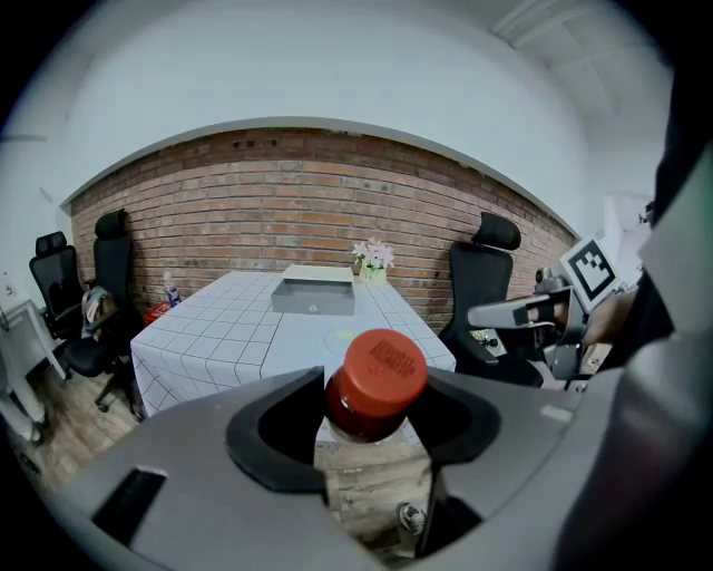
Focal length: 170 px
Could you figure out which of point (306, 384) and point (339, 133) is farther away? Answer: point (339, 133)
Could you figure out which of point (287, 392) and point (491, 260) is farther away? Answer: point (491, 260)
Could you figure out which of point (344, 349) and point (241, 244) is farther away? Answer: point (241, 244)
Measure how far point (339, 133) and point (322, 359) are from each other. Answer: 0.904 m
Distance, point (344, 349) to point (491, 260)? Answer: 1.005 m
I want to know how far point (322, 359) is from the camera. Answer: 0.322 m
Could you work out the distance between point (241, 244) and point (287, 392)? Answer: 0.893 m
